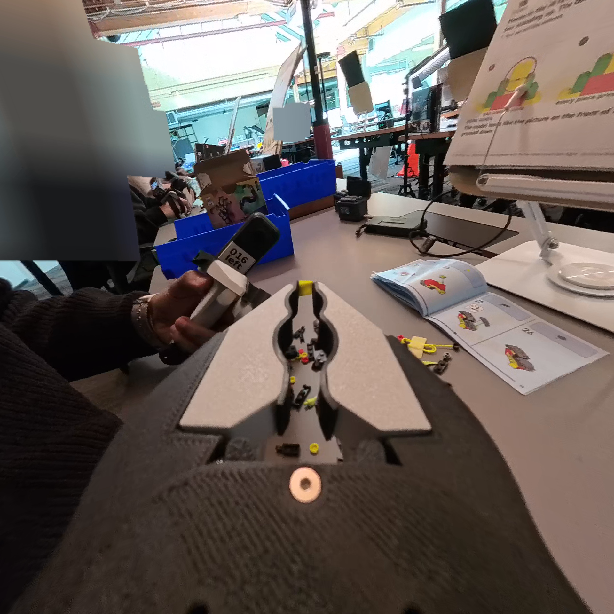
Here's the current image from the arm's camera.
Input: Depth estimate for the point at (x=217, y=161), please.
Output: 60.7 cm
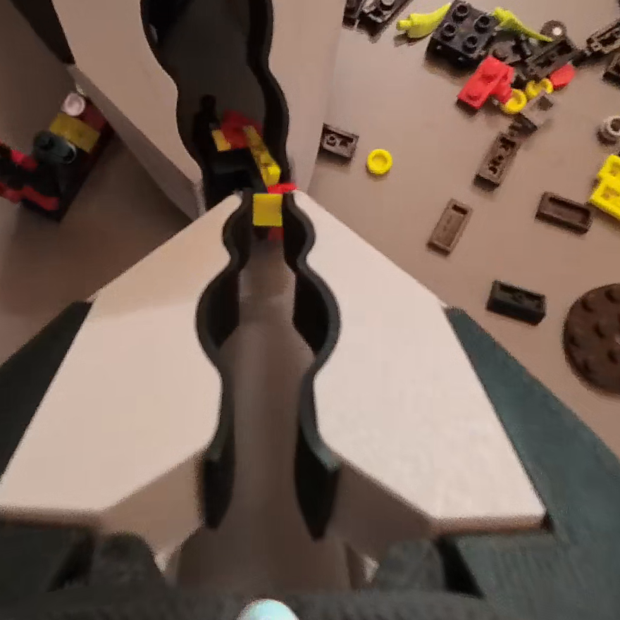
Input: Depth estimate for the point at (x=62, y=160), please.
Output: 17.0 cm
